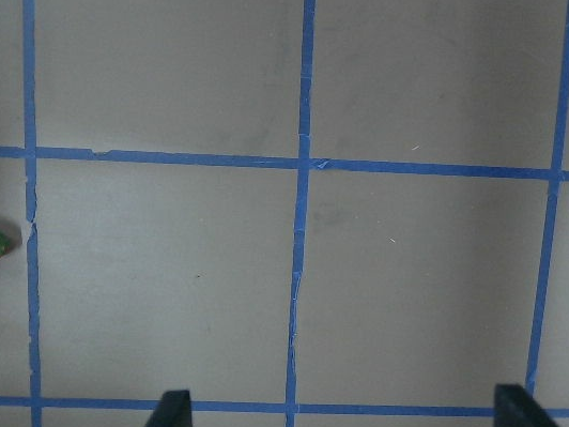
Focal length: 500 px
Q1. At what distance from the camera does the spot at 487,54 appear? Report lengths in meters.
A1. 0.438

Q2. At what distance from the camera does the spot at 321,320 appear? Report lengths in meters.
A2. 0.470

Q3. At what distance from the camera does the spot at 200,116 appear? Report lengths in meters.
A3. 0.444

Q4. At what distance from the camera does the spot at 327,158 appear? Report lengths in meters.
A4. 0.449

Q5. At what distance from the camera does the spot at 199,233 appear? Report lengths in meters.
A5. 0.458

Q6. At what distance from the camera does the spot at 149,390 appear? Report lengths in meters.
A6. 0.478

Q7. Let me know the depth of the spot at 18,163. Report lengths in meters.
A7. 0.448

